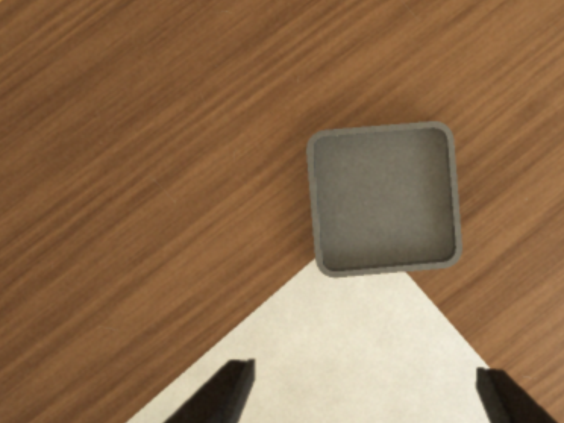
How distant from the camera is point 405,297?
1.555ft

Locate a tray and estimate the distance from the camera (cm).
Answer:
(384, 199), 46.4 cm

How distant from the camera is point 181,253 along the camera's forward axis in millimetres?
488

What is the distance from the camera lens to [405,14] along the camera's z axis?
0.450 m

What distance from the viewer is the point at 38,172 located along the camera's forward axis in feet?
1.612

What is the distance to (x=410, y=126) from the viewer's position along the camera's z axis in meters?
0.444

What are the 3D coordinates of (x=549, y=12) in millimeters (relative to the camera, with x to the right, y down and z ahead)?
(203, -151, 438)

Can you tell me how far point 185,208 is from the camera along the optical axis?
0.484 metres

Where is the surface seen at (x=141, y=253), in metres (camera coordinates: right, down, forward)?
(-0.102, 0.030, 0.491)

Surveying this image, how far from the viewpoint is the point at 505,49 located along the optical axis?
17.52 inches

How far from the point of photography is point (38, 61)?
18.96 inches
